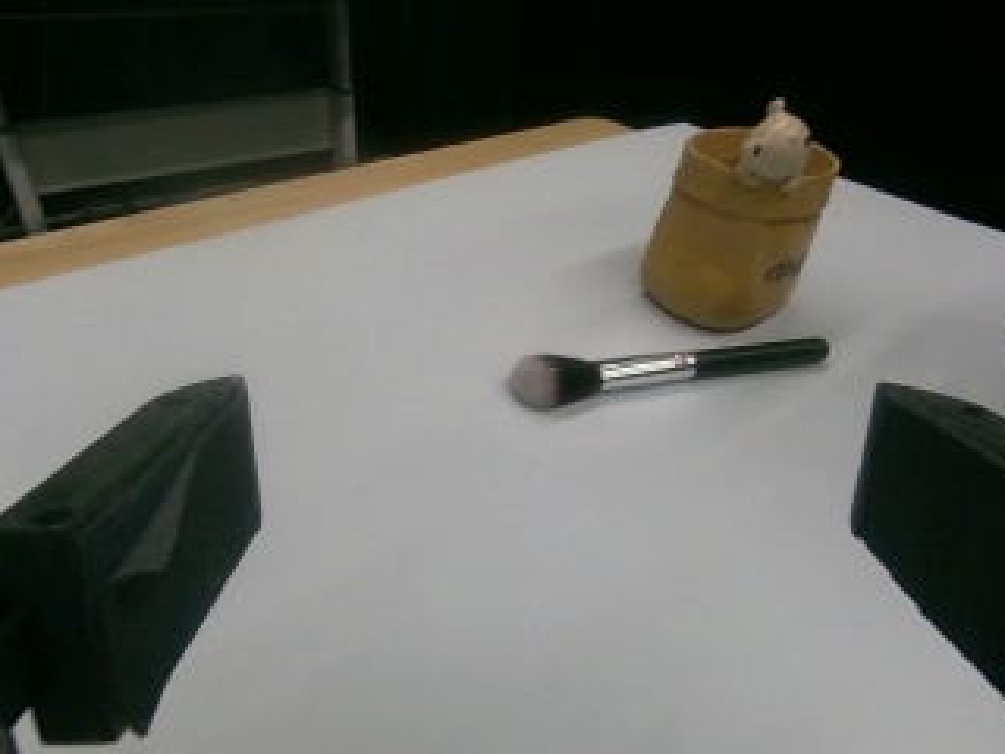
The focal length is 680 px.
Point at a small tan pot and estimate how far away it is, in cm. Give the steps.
Position in the image: (733, 230)
Edges: (667, 202), (806, 253)
Span in pixels = sqrt((806 - 667)**2 + (253 - 202)**2) = 148 px
Physical span ~ 7.0 cm
Depth = focal length * physical span / span in pixels = 680 * 7.0 / 148 = 32.2 cm
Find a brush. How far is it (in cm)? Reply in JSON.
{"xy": [554, 381], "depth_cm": 27.4}
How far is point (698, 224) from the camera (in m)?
0.314
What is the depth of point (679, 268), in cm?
32.8
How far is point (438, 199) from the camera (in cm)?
44.8
